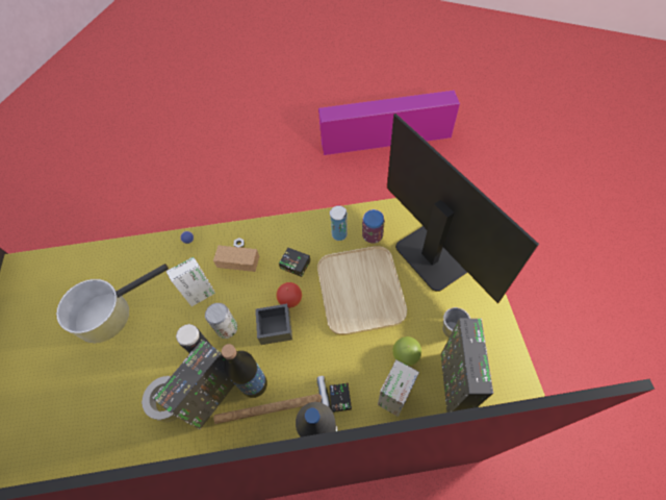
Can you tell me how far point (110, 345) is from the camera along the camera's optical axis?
1.34 metres

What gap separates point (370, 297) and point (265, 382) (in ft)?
1.33

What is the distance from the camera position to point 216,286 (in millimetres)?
1423

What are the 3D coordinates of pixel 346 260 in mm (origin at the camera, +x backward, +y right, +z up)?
(-1448, 44, -36)

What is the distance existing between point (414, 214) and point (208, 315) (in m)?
0.69

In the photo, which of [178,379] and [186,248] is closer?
[178,379]

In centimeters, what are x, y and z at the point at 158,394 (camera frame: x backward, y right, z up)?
(-103.6, -40.7, -33.7)

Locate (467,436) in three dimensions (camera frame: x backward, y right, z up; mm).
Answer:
(-999, 307, -425)

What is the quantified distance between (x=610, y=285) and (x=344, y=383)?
70.66 inches

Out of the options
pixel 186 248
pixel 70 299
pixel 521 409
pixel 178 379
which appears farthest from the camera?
pixel 186 248

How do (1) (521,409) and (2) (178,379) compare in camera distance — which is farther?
(2) (178,379)

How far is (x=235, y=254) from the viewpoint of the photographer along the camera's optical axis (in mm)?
1427

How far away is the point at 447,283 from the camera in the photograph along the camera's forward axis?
4.535 feet

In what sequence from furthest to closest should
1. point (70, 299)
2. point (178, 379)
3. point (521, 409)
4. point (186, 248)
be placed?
point (186, 248)
point (70, 299)
point (178, 379)
point (521, 409)

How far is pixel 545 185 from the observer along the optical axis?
8.710ft

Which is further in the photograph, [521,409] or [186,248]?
[186,248]

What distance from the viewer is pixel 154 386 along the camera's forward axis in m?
1.22

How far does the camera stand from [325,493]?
1870 millimetres

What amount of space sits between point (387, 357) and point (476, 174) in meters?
1.79

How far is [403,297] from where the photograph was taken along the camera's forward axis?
1358 mm

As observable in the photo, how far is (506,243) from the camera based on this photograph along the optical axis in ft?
3.50

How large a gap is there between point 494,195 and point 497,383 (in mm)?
1653

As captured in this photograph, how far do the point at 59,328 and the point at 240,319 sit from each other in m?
0.56
